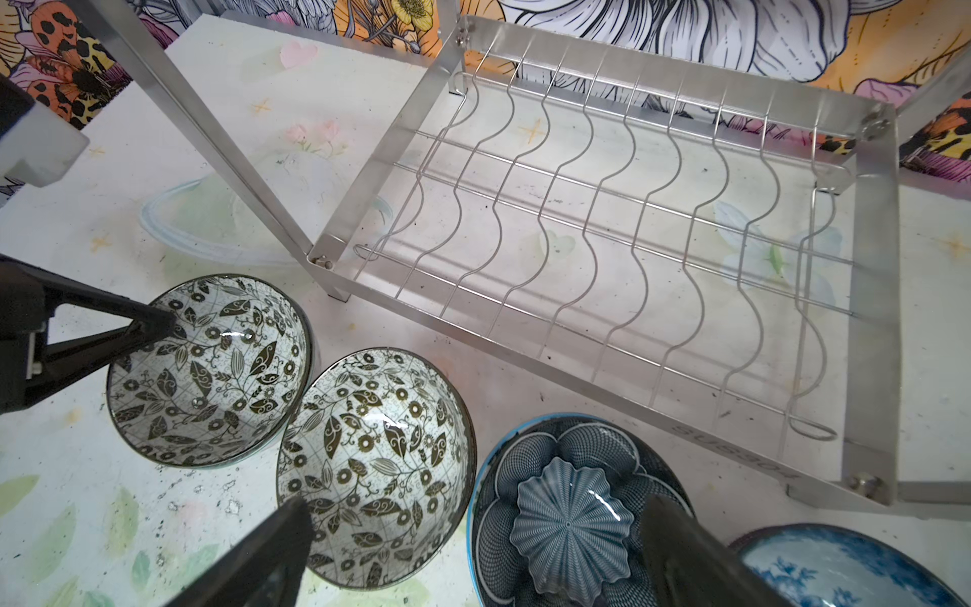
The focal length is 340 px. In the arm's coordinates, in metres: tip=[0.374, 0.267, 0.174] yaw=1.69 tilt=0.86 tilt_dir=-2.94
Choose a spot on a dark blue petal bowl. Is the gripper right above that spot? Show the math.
Dark blue petal bowl: pixel (567, 515)
Going straight down, the gripper lands at: (488, 494)
Error right in the image ≈ 0.049 m
Error up in the image ≈ -0.014 m
Image right, in the arm's axes = (cos(yaw), sin(yaw)) = (cos(1.69), sin(1.69)) = (-0.119, 0.993)
Image up, in the arm's axes = (-sin(yaw), cos(yaw)) = (-0.993, -0.119)
Move = error right × image right + error up × image up = 0.049 × (-0.119, 0.993) + (-0.014) × (-0.993, -0.119) = (0.008, 0.050) m
Goal = tip + move = (0.374, 0.267) + (0.008, 0.050) = (0.382, 0.317) m
Distance to move = √(0.008² + 0.050²) = 0.051 m
Lined up (within 0.02 m)? 0.051 ≥ 0.02, so no
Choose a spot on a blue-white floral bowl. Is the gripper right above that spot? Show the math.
Blue-white floral bowl: pixel (840, 573)
Going straight down, the gripper lands at: (488, 494)
Error right in the image ≈ 0.180 m
Error up in the image ≈ -0.035 m
Image right, in the arm's axes = (cos(yaw), sin(yaw)) = (cos(1.69), sin(1.69)) = (-0.119, 0.993)
Image up, in the arm's axes = (-sin(yaw), cos(yaw)) = (-0.993, -0.119)
Move = error right × image right + error up × image up = 0.180 × (-0.119, 0.993) + (-0.035) × (-0.993, -0.119) = (0.013, 0.183) m
Goal = tip + move = (0.374, 0.267) + (0.013, 0.183) = (0.387, 0.450) m
Distance to move = √(0.013² + 0.183²) = 0.183 m
Lined up (within 0.02 m)? 0.183 ≥ 0.02, so no
